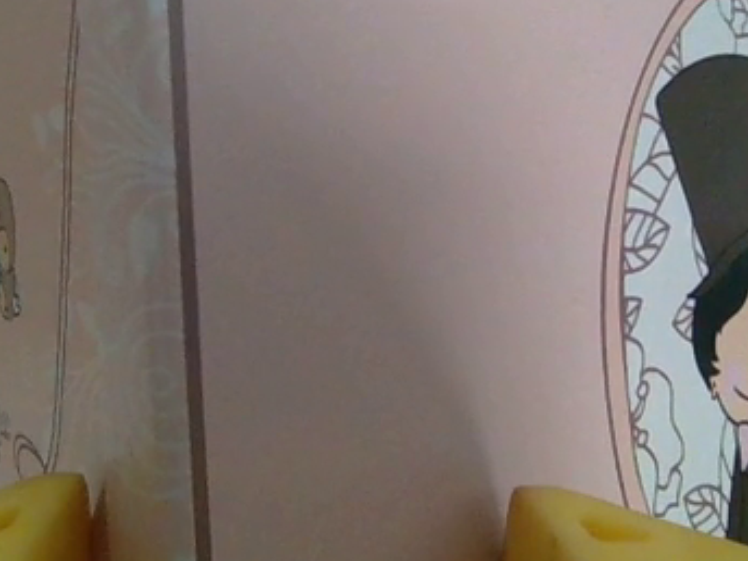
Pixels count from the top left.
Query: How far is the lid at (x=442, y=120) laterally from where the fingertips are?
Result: Right 14 mm
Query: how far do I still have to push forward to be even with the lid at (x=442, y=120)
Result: 16 mm
